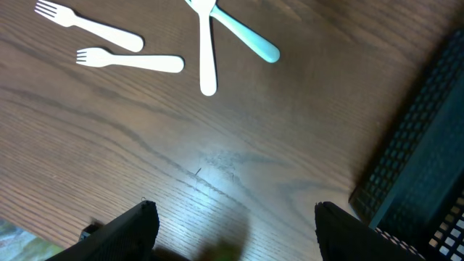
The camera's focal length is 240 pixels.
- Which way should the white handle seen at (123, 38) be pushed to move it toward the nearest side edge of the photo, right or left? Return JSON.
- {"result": "left"}
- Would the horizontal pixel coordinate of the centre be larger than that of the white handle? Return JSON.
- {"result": "yes"}
